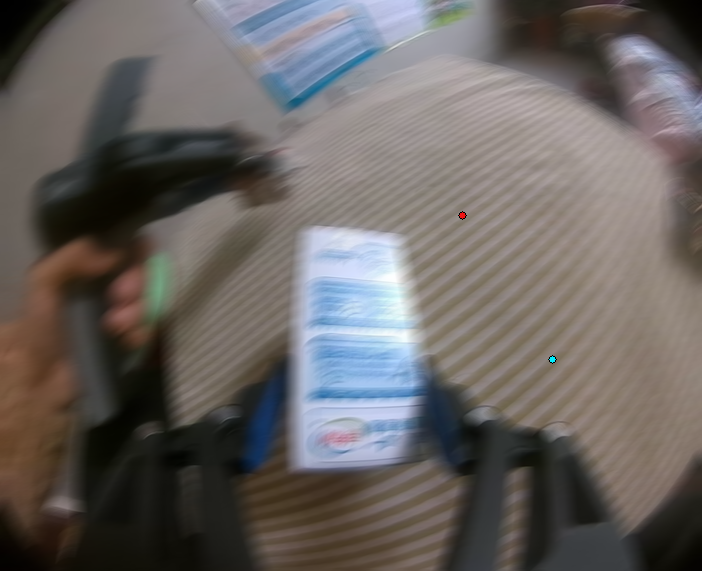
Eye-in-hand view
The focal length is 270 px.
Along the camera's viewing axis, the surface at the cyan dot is 4.2 in out.
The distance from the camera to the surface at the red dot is 6.5 in.
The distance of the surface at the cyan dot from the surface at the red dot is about 4.2 in.
